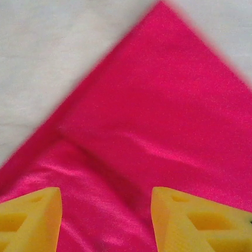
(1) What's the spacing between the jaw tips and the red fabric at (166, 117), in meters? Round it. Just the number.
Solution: 0.09
